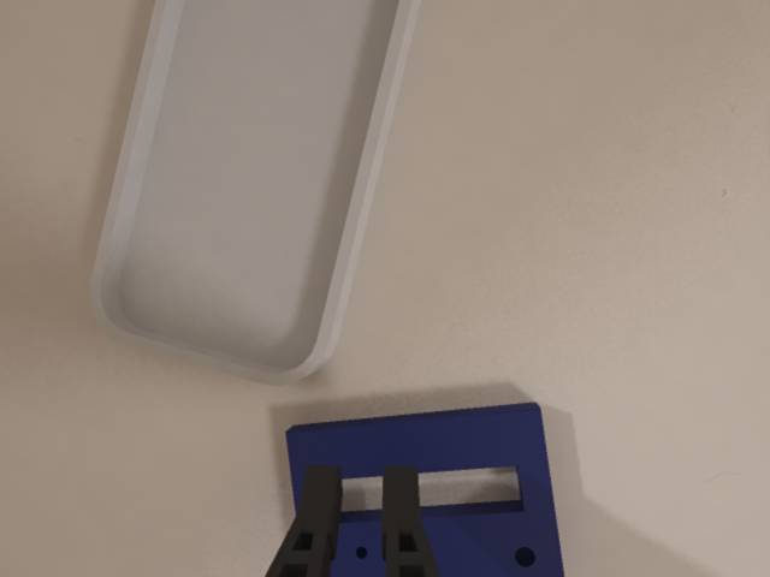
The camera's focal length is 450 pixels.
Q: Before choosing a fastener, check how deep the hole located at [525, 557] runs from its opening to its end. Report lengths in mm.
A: 5 mm
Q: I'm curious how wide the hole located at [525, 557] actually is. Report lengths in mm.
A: 7 mm
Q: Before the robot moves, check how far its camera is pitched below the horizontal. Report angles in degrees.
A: 82 degrees
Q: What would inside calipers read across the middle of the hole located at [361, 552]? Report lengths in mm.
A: 4 mm
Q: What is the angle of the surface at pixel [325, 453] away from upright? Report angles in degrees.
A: 90 degrees
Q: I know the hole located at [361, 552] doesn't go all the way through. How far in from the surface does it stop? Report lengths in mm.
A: 5 mm
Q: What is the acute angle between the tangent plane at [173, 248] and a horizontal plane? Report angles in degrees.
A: 0 degrees
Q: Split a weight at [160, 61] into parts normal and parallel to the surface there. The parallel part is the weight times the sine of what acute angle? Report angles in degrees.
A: 90 degrees
